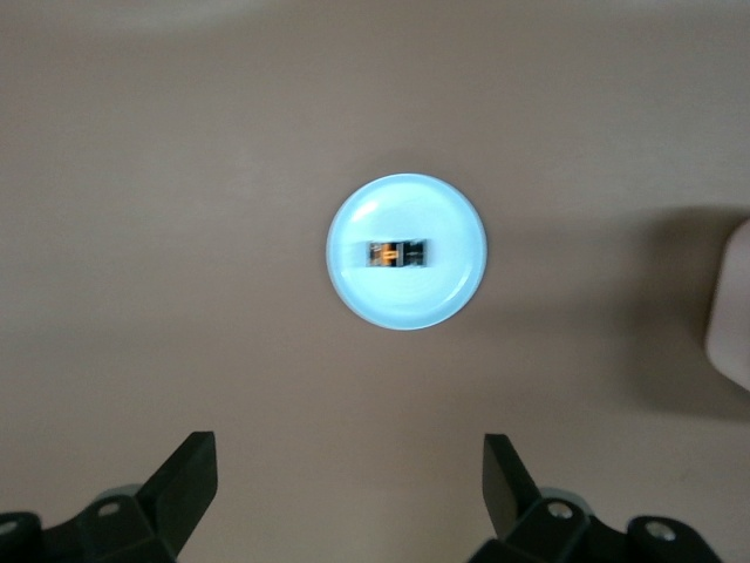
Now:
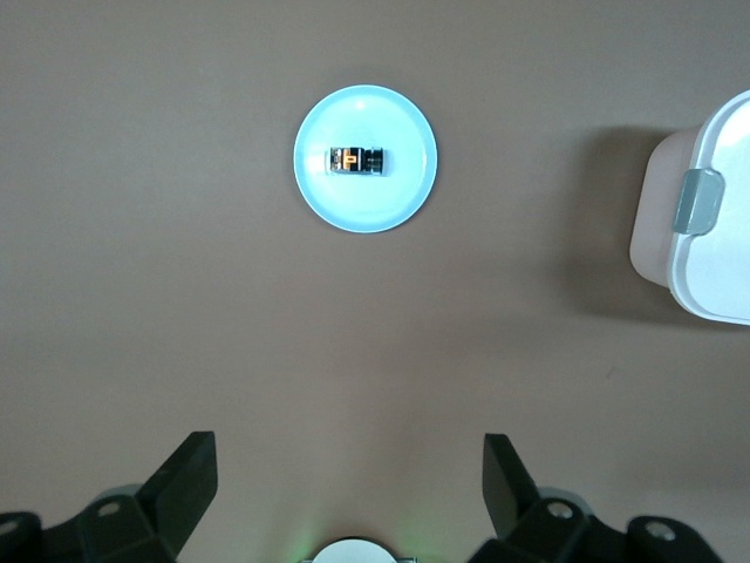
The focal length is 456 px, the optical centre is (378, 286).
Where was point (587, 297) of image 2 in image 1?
[656, 392]
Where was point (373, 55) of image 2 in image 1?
[412, 139]
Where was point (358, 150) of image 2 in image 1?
[398, 245]
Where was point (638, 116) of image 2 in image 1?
[712, 195]
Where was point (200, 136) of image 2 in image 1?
[231, 229]
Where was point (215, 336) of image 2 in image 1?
[248, 432]
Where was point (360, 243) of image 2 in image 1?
[401, 337]
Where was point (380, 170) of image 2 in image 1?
[422, 262]
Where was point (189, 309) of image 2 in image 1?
[221, 405]
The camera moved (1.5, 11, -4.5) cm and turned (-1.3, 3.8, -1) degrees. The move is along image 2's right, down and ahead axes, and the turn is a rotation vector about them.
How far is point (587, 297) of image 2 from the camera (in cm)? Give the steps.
In image 1: (656, 392)
Lens distortion: small
Corrected for the turn = (656, 392) rotated by (1.3, -3.8, 1) degrees = (613, 382)
Disparity in y = 382 - 297 = 85 px
Pixels from centre = 382 - 286 = 96 px
Depth = (focal length · move down - pixels from centre · move ahead) / disparity = (456 · 11 - 96 · (-4.5)) / 85 = (5016 - (-432)) / 85 = 5448 / 85 = 64.1 cm
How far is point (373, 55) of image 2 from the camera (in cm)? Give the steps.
In image 1: (412, 139)
Lens distortion: small
Corrected for the turn = (412, 139) rotated by (1.3, -3.8, 1) degrees = (384, 128)
Disparity in y = 128 - 55 = 73 px
Pixels from centre = 128 - 286 = -158 px
Depth = (focal length · move down - pixels from centre · move ahead) / disparity = (456 · 11 - (-158) · (-4.5)) / 73 = (5016 - 711) / 73 = 4305 / 73 = 59.0 cm
